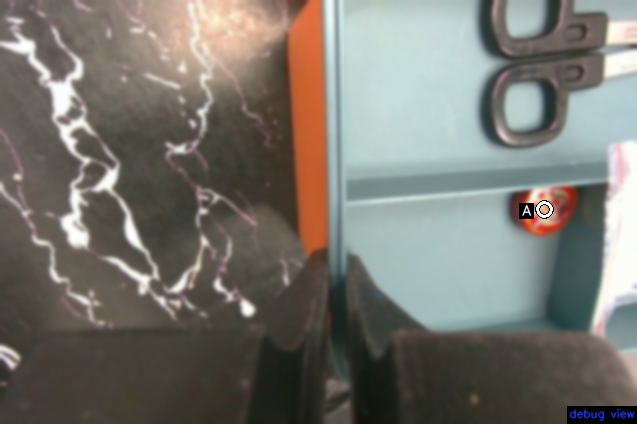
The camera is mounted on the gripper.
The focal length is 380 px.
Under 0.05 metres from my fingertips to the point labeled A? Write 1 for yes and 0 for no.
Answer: 0
